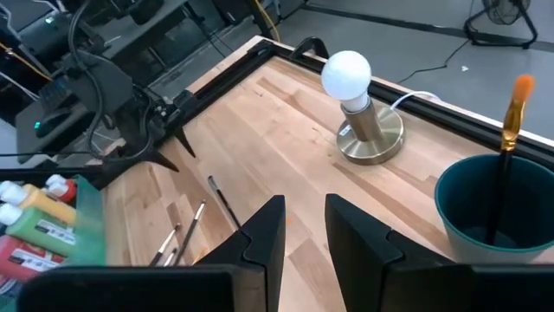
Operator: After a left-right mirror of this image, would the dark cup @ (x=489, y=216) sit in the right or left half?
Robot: left
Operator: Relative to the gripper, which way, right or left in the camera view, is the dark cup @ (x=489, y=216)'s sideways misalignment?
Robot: right
